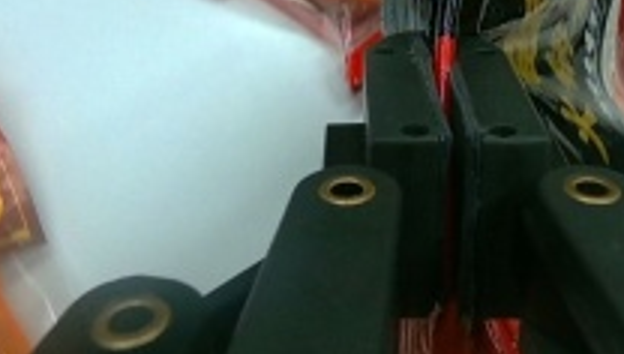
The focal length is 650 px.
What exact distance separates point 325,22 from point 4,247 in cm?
14.8

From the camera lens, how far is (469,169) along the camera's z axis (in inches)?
3.27

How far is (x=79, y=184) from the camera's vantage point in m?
0.240

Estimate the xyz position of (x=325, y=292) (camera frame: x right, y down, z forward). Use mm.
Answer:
(1, 11, 62)

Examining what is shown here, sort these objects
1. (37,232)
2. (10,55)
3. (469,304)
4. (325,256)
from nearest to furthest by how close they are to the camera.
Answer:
(325,256), (469,304), (37,232), (10,55)

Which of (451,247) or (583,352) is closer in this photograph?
(583,352)

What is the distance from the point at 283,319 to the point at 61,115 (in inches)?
8.60

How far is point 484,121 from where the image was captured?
0.276 ft

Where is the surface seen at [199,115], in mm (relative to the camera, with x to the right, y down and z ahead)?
(-43, -24, 259)

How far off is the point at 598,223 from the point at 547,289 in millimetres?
11

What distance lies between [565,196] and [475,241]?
0.015m

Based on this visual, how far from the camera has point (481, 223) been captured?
83 mm

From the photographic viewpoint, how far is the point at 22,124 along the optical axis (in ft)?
0.825

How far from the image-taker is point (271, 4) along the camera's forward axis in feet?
0.958

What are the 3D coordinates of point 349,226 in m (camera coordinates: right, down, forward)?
(0.004, 0.005, 0.071)

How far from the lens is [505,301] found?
8.5 cm

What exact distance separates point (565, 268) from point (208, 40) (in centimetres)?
23.4

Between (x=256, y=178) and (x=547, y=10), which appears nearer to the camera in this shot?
(x=547, y=10)

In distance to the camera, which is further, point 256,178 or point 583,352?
point 256,178

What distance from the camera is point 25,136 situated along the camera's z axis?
0.817 feet

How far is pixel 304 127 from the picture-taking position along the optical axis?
259 millimetres

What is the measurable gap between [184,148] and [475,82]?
0.170m

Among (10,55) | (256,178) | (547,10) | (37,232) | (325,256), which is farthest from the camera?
(10,55)
